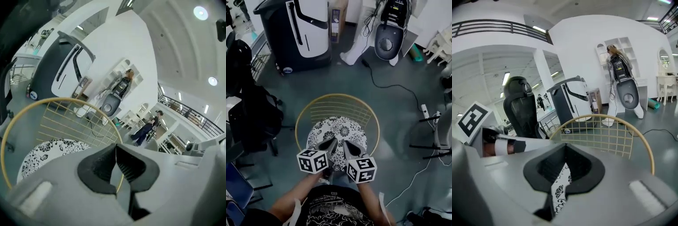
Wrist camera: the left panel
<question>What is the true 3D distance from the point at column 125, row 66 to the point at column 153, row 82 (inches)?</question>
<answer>54.6</answer>
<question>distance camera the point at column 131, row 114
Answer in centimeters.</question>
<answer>254.8</answer>
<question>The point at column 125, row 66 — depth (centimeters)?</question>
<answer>170.1</answer>
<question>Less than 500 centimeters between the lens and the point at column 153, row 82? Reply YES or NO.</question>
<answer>YES</answer>
